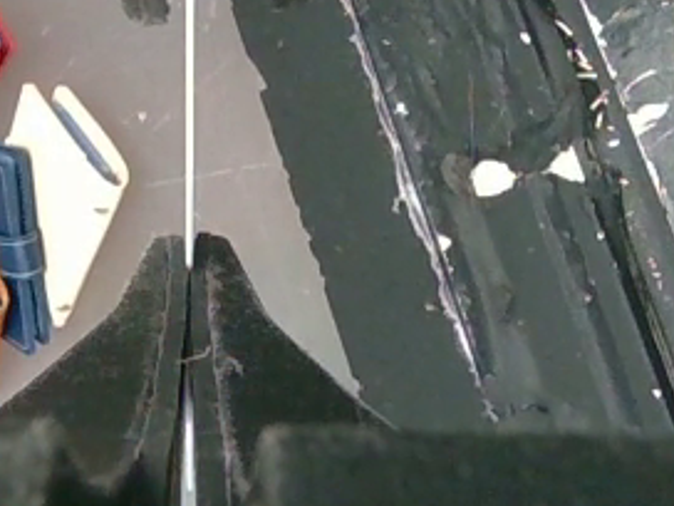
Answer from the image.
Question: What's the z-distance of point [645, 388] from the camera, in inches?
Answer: 13.7 in

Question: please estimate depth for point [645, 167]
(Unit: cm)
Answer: 33.0 cm

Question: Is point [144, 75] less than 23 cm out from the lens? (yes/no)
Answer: No

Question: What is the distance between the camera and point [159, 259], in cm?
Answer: 13.1 cm

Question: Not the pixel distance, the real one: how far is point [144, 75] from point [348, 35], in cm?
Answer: 11.5 cm

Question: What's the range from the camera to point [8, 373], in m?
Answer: 0.541 m

